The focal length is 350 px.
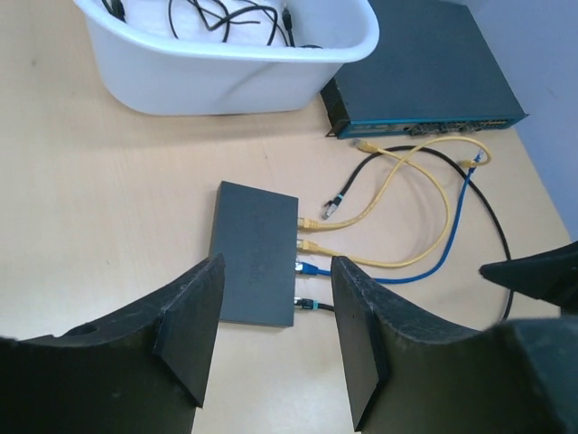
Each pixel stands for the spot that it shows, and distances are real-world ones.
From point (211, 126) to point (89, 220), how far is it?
19.0 centimetres

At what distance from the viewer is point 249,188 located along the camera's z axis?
42.3cm

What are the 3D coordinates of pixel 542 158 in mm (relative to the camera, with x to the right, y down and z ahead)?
(529, -134, 737)

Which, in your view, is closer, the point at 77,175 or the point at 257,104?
the point at 77,175

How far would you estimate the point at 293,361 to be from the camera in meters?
0.397

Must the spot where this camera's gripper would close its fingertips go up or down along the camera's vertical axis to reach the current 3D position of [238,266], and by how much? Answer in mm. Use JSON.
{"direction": "down", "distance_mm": 32}

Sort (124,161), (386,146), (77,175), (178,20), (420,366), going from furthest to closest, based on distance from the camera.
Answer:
(386,146) > (178,20) > (124,161) > (77,175) > (420,366)

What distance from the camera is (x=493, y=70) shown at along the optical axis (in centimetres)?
71.2

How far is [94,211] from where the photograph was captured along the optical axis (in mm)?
372

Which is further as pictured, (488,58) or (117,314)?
(488,58)

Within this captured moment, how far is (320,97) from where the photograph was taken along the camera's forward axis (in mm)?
557

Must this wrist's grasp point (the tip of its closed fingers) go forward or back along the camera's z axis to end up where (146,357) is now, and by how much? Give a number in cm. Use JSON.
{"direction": "back", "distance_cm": 8.0}

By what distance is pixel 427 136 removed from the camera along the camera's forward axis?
62.6cm

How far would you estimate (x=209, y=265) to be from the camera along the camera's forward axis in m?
0.127

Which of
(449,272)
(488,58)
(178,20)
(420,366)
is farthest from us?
(488,58)

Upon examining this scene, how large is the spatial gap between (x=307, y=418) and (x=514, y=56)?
821 millimetres

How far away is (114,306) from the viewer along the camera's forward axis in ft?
1.142

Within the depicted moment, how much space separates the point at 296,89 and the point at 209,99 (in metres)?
0.113

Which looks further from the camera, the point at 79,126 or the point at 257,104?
the point at 257,104

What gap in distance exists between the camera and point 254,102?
0.453 metres

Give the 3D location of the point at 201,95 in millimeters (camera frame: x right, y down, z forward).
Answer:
(-103, -146, 405)

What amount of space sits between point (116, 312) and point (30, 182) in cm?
35.7

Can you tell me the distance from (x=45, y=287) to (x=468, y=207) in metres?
0.606

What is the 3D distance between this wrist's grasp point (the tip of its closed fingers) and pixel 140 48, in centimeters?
26.6

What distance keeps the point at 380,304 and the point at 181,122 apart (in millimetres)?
421

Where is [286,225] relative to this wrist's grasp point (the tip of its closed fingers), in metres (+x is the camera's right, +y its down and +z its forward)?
(0.000, -0.012, 0.276)

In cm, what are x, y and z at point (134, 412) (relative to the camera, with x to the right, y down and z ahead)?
(-3.1, 3.7, 6.8)
